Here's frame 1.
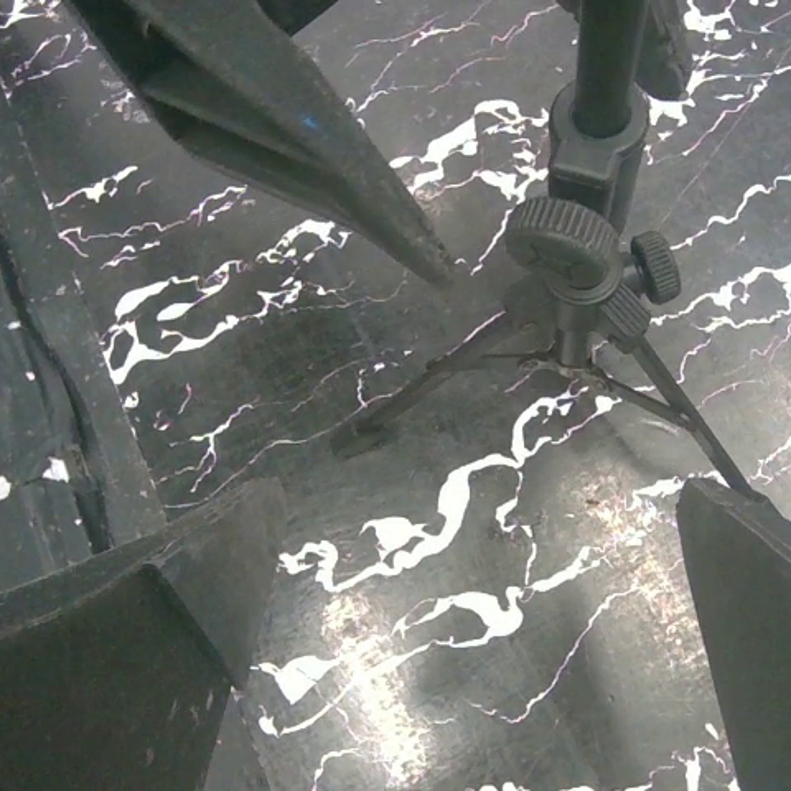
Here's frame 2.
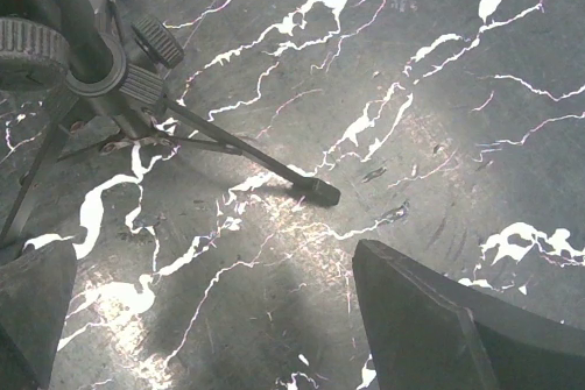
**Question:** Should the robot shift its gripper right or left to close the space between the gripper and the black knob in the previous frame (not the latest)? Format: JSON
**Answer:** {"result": "right"}

